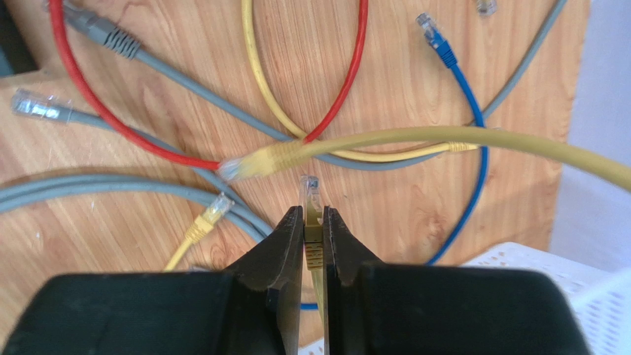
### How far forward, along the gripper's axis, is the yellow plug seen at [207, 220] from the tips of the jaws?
0.04 metres

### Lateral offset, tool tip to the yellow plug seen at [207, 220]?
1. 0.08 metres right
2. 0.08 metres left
2

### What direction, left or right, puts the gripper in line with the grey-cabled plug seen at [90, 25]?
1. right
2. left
2

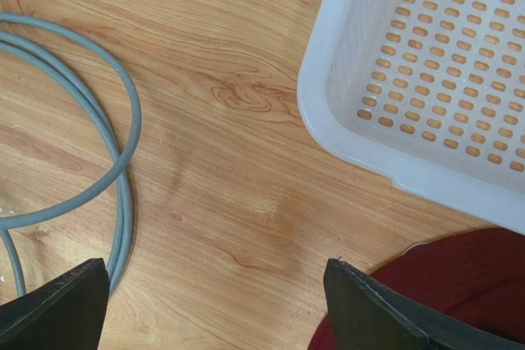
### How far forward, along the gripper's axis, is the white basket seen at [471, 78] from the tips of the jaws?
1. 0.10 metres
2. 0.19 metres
2

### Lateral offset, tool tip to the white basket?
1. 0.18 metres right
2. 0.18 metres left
1

